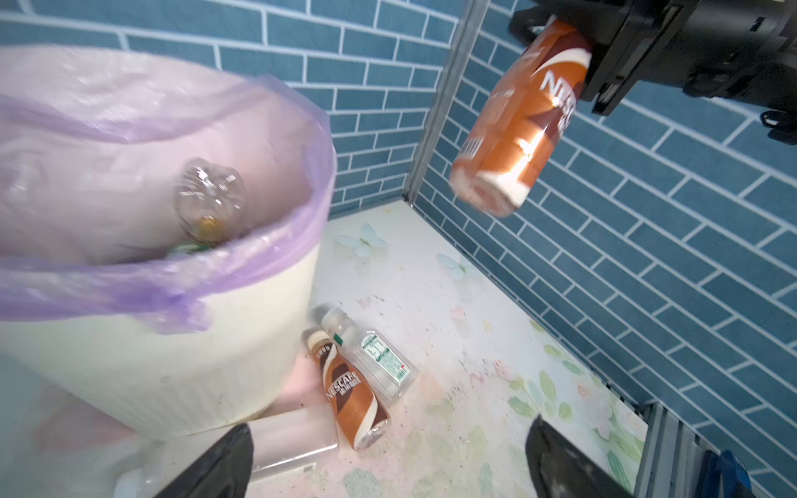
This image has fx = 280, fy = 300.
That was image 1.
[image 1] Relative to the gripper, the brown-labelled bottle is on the right.
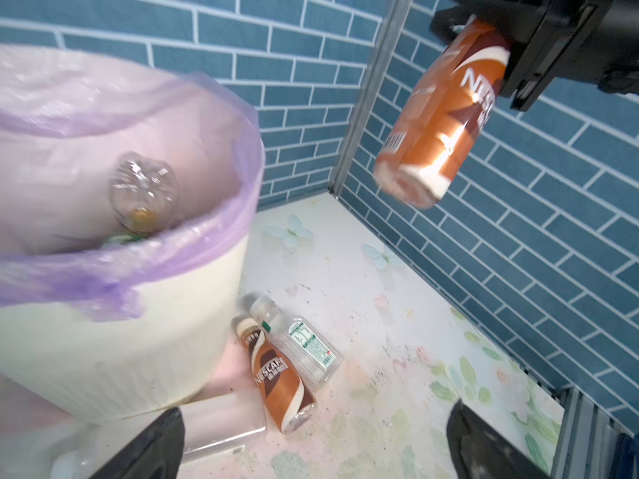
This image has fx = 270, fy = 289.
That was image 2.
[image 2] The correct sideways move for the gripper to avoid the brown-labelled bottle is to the left.
